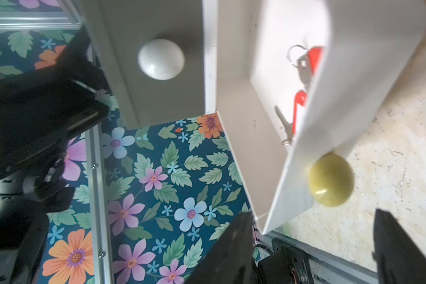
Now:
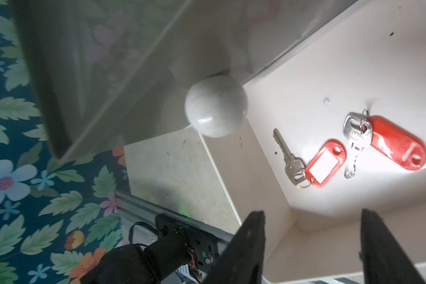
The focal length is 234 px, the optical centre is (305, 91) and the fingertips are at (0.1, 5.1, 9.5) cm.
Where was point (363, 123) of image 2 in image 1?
[306, 62]
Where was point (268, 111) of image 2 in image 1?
[268, 90]
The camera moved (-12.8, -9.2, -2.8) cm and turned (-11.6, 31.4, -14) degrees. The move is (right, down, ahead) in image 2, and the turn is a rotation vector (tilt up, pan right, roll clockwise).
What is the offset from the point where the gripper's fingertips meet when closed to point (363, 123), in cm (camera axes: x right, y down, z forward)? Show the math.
In image 1: (306, 62)
Lens distortion: small
With the camera's turn undone = (306, 62) rotated by (11.6, -31.4, 14) degrees = (177, -15)
Disparity in x = 177 - 363 = -186 px
Pixels from centre = 177 - 305 = -128 px
Depth = (focal length * move right - pixels from centre * move ahead) / disparity = (234 * (-12.8) - (-128) * (-2.8)) / (-186) = (-2995.2 - 358.4) / (-186) = -3353.6 / (-186) = 18.0 cm
Right of the camera: about 4.5 cm
Down from the camera: about 2.3 cm
Offset = (right, down, depth) - fingertips = (4.5, 2.3, 18.0) - (0.1, 5.1, 9.5) = (4.4, -2.8, 8.5) cm
Would the fingertips close on that exact spot? no
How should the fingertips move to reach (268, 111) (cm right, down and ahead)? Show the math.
In image 1: (268, 90)
Lens distortion: small
With the camera's turn undone = (268, 90) rotated by (11.6, -31.4, 14) degrees = (112, 2)
Disparity in x = 112 - 268 = -156 px
Pixels from centre = 112 - 305 = -193 px
Depth = (focal length * move right - pixels from centre * move ahead) / disparity = (234 * (-12.8) - (-193) * (-2.8)) / (-156) = (-2995.2 - 540.4) / (-156) = -3535.6 / (-156) = 22.7 cm
Right of the camera = (x - centre x) * depth / focal length = (268 - 305) * 22.7 / 234 = -3.6 cm
Down from the camera = (y - centre y) * depth / focal length = (111 - 91) * 22.7 / 234 = 1.9 cm
Offset = (right, down, depth) - fingertips = (-3.6, 1.9, 22.7) - (0.1, 5.1, 9.5) = (-3.7, -3.2, 13.2) cm
Would the fingertips close on that exact spot? no
